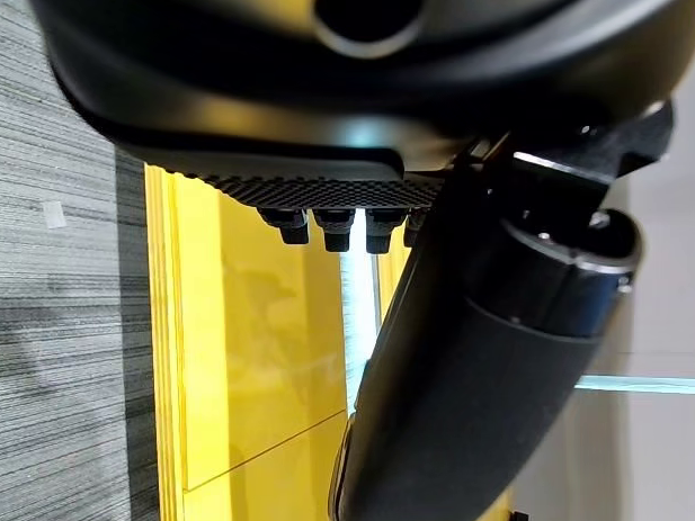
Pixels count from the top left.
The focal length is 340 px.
Prompt: is the spot at pixel (126, 146) closer than 10 cm to the camera
True or false?
Response: true

Prompt: Tell me the distance from the camera to the spot at pixel (52, 333). (in centimetres) No need to be exact. Answer in a sentence.
Response: The estimated depth of the spot at pixel (52, 333) from the camera is 57 cm.

Prompt: ok so the spot at pixel (389, 490) and the spot at pixel (124, 350), which one is further away from the camera in this shot
Answer in a sentence.
Response: From the camera's viewpoint, the farther of the spot at pixel (389, 490) and the spot at pixel (124, 350) is the spot at pixel (124, 350).

Prompt: What depth does the camera see the spot at pixel (62, 218) at? (in centimetres) No need to be exact. Answer in a sentence.
Response: The range from the camera to the spot at pixel (62, 218) is 60 cm.

Prompt: From this vantage point, how far off is the spot at pixel (2, 250)? (in centimetres) No need to be exact. Answer in a sentence.
Response: The estimated depth of the spot at pixel (2, 250) from the camera is 53 cm.

